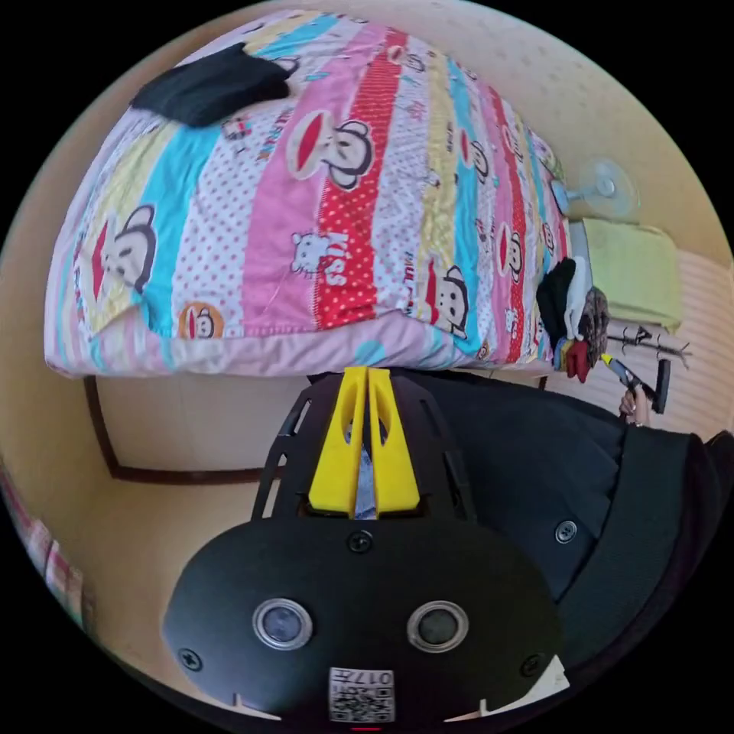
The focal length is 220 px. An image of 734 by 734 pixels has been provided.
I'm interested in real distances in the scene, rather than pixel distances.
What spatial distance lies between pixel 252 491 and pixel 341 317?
1.18m

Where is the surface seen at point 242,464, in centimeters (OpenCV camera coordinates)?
(-73.1, 51.3, 104.7)

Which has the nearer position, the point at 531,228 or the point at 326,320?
the point at 326,320

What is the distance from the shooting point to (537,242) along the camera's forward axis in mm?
731

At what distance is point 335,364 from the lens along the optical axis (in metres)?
0.43

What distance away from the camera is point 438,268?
477 millimetres

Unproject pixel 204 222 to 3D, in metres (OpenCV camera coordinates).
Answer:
(-0.275, -0.252, 0.238)

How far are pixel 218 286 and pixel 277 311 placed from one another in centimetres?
11.1

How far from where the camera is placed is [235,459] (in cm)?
102.2

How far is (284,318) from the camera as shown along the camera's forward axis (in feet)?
1.12

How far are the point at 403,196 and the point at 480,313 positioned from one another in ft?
1.25

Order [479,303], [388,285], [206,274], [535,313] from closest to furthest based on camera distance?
[206,274], [388,285], [479,303], [535,313]

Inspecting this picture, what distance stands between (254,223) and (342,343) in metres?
0.27

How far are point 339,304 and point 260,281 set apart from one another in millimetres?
145

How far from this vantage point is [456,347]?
0.54m

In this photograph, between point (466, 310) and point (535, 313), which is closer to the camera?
point (466, 310)

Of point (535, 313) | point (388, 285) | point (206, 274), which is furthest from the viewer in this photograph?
point (535, 313)

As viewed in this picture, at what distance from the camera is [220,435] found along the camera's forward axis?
37.67 inches

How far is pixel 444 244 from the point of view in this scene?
47.3 centimetres

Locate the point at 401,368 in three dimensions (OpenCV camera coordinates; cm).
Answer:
(7.3, -1.6, 51.0)

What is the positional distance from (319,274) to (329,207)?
0.14 m

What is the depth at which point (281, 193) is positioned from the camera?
0.29 meters

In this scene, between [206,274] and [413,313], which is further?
[413,313]
